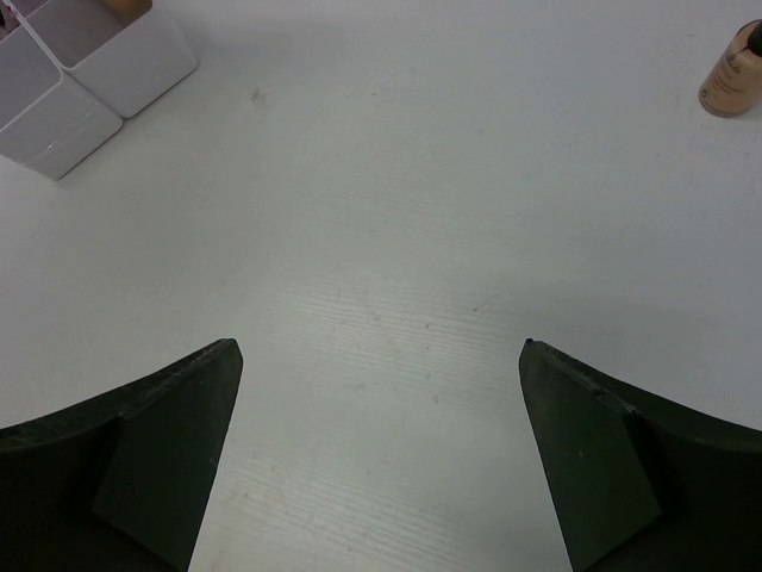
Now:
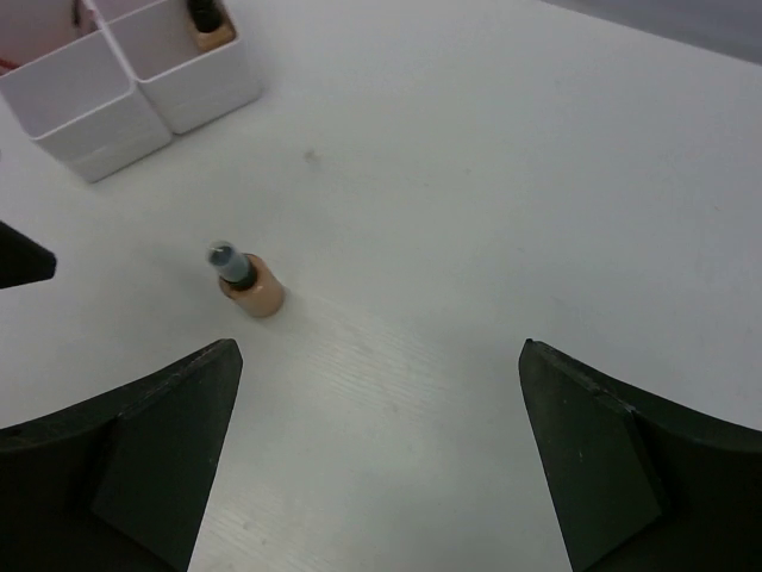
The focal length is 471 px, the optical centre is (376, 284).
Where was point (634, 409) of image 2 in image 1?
on the gripper
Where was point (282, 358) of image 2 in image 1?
[257, 298]
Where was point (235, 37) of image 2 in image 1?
[151, 5]
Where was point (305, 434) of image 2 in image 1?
[290, 364]
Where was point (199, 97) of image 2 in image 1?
[131, 72]
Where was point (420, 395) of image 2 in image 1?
[394, 303]
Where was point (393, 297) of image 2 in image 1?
[352, 216]
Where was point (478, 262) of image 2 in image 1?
[430, 163]
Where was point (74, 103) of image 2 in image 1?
[22, 107]
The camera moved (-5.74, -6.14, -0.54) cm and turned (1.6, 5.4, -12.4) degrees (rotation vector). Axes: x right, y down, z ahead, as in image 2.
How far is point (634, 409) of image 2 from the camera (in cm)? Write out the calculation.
In image 1: it moves with the camera, so can't triangulate
Estimated depth: about 8.6 cm
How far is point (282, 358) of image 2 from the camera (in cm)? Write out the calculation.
In image 1: (257, 298)
Lens distortion: small
Without the rotation = (257, 298) rotated by (-1.6, -5.4, 12.4) degrees = (207, 280)
Shift in y = 280 - 358 = -78 px
Pixels from centre = 280 - 284 = -4 px
Depth = (focal length * move down - pixels from centre * move ahead) / shift = (471 * (-6.14) - (-4) * (-0.54)) / (-78) = (-2891.94 - 2.16) / (-78) = -2894.1 / (-78) = 37.1 cm
